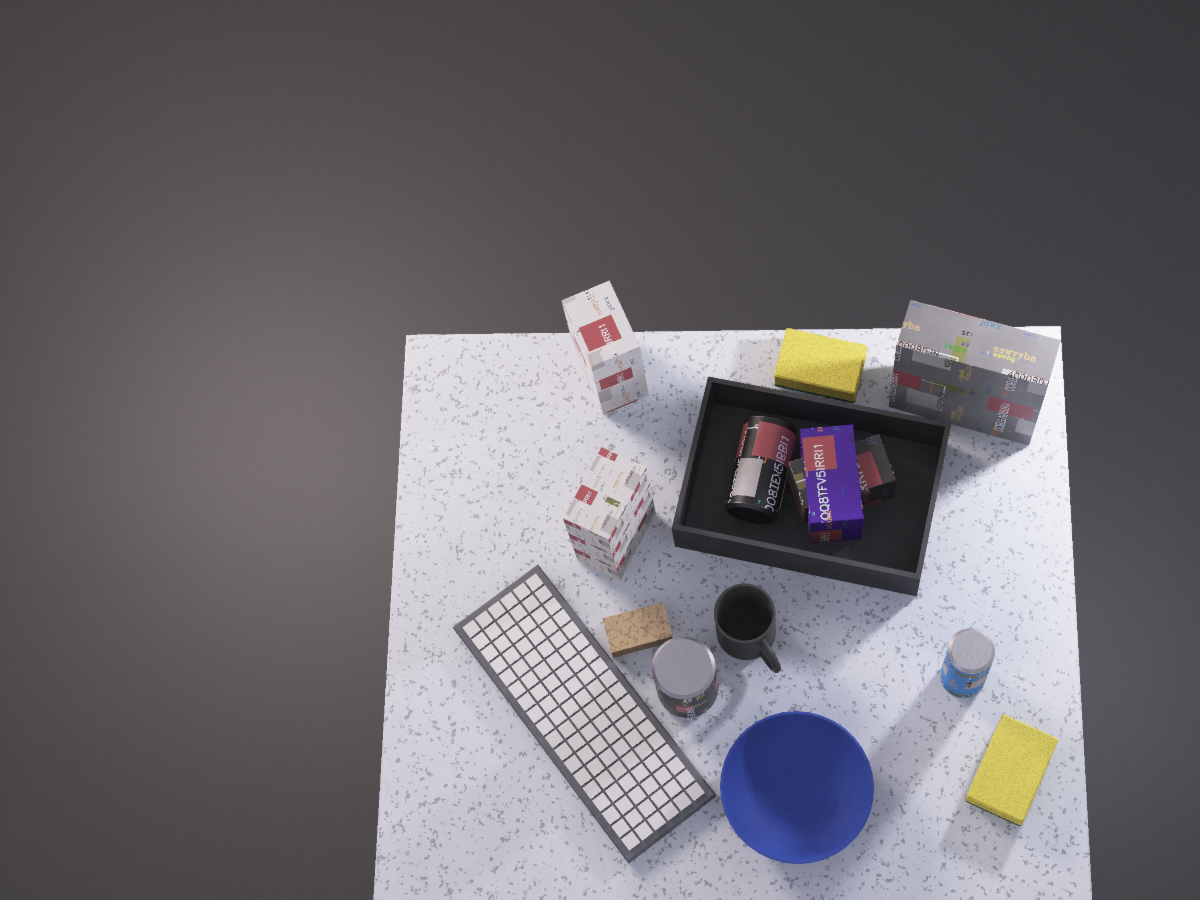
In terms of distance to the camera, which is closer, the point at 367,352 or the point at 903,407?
the point at 903,407

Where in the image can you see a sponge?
(1011, 770)

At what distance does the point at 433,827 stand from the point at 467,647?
0.219 m

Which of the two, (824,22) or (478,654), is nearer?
(478,654)

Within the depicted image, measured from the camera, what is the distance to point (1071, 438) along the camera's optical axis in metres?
3.409

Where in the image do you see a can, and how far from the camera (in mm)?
(761,469), 2492 mm

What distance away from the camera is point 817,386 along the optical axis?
2560mm

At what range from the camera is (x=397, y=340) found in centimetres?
357.6

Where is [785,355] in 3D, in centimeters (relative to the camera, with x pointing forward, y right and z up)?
(257.3, 23.1, 11.8)

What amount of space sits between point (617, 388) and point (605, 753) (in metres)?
0.447

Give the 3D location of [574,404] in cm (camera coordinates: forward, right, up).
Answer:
(261.5, -3.2, 5.8)

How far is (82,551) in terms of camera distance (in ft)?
11.473

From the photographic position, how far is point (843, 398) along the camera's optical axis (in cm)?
257.4

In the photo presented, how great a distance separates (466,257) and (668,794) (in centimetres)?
143.9

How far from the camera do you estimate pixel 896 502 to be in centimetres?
253.2

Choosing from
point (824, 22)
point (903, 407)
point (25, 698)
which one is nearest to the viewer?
point (903, 407)

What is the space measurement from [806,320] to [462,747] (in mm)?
1298

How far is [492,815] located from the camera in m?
2.450

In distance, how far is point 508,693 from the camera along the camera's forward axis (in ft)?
8.148
